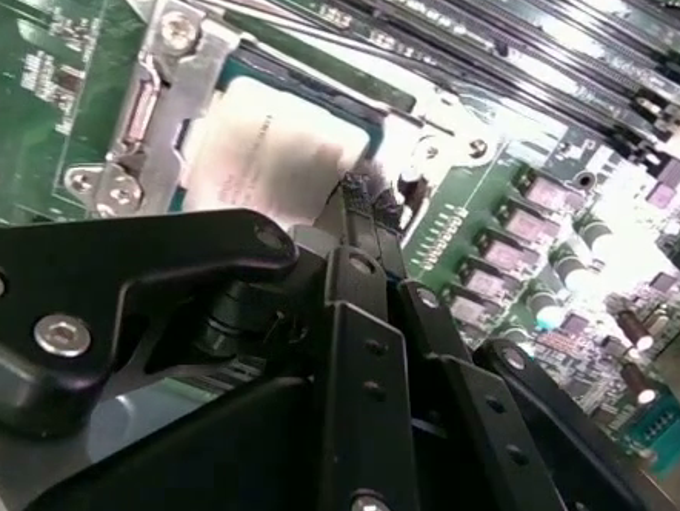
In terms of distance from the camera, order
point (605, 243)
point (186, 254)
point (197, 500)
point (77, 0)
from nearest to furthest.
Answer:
point (197, 500) < point (186, 254) < point (77, 0) < point (605, 243)

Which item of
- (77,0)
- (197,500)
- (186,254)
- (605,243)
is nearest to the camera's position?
(197,500)

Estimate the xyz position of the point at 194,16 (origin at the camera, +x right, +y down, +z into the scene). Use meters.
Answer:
(-0.034, -0.056, 0.142)

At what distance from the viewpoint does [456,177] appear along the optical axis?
16.9cm

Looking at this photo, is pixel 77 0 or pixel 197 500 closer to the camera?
pixel 197 500

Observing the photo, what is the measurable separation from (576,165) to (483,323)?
0.056 meters

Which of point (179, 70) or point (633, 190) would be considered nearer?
point (179, 70)

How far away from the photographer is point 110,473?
0.199ft

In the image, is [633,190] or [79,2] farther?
[633,190]

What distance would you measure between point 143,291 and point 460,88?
102mm

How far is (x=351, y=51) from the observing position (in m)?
0.151

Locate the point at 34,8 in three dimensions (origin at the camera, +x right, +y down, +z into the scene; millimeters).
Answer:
(-75, -61, 146)

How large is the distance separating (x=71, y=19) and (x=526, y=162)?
0.402 ft

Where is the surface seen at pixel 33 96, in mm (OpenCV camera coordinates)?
(-81, -42, 156)

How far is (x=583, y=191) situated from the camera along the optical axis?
0.564 feet

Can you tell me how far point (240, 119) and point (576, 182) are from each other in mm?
92

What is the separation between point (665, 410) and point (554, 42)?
0.130m

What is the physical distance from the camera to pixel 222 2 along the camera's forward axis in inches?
5.67

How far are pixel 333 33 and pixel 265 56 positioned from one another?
17mm

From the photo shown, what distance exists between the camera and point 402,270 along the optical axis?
0.442 feet

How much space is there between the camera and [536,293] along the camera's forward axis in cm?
18.7

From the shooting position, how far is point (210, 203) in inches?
6.43

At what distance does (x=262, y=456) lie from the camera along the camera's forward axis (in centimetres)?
7.2
